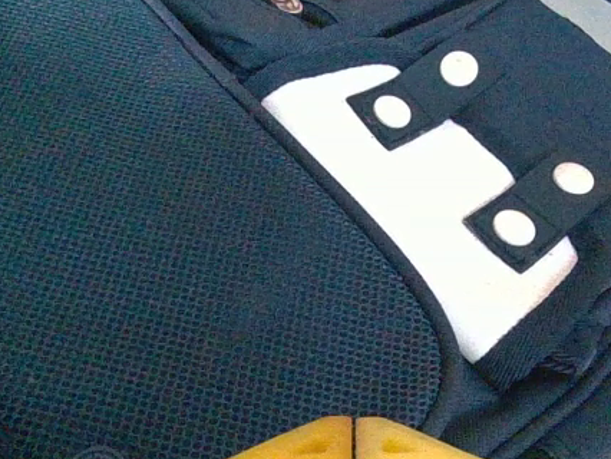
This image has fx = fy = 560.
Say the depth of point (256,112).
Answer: about 18.1 cm
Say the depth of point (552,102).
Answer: about 21.1 cm
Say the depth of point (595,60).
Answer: about 22.6 cm
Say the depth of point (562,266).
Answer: about 17.0 cm
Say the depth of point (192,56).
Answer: about 19.2 cm
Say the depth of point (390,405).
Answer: about 13.5 cm
